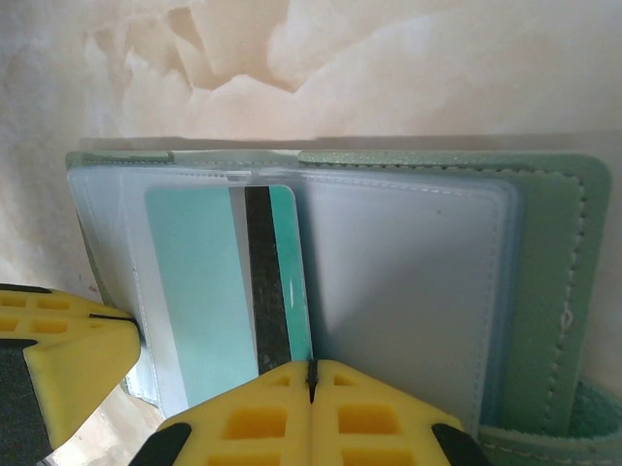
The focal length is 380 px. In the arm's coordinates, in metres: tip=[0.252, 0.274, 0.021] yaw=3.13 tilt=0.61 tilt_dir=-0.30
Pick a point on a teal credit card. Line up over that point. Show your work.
Teal credit card: pixel (199, 291)
Spot straight below the gripper: (329, 365)
Offset right in the image ≈ -0.043 m
Offset up in the image ≈ 0.013 m
Image right, in the arm's axes = (cos(yaw), sin(yaw)) = (cos(3.13), sin(3.13)) = (-1.000, 0.012)
Image up, in the arm's axes = (-sin(yaw), cos(yaw)) = (-0.012, -1.000)
Move = offset right · image right + offset up · image up = -0.043 · (-1.000, 0.012) + 0.013 · (-0.012, -1.000) = (0.043, -0.014) m
Goal = tip + move = (0.252, 0.274) + (0.043, -0.014) = (0.295, 0.260) m
Distance to move = √(0.043² + (-0.014)²) = 0.045 m
Already lined up (within 0.02 m)? 0.045 ≥ 0.02, so no
